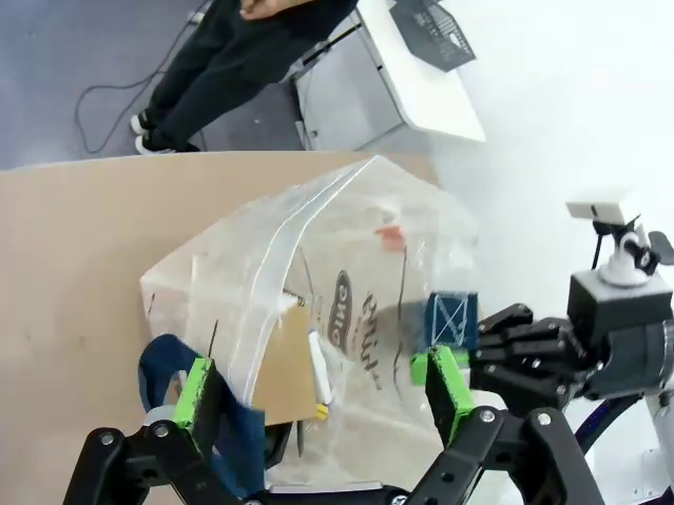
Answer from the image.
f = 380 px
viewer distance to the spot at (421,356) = 24 cm.
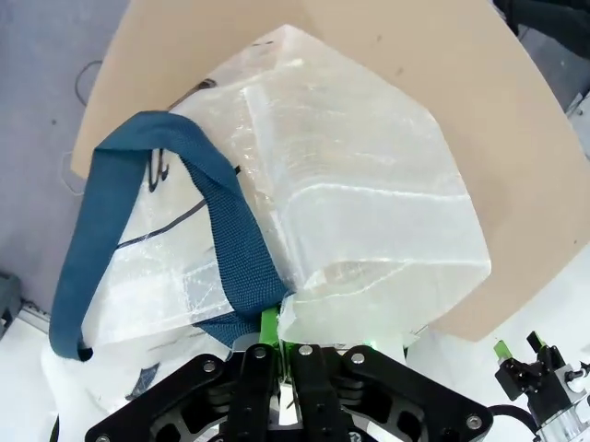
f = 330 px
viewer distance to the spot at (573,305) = 107 cm.
